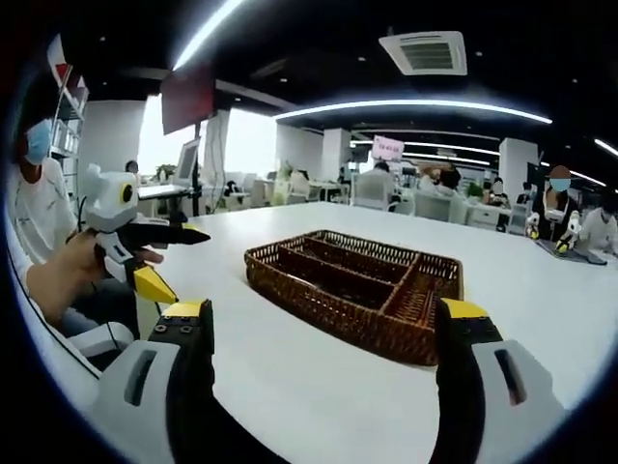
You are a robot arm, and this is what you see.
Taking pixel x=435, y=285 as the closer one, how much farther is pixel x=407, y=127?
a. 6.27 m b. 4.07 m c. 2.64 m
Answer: b.
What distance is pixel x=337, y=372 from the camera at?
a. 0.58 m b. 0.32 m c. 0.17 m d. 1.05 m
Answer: c.
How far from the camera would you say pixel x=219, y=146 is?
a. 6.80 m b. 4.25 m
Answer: b.
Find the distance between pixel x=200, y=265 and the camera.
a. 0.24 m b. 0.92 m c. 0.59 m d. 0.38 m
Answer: d.
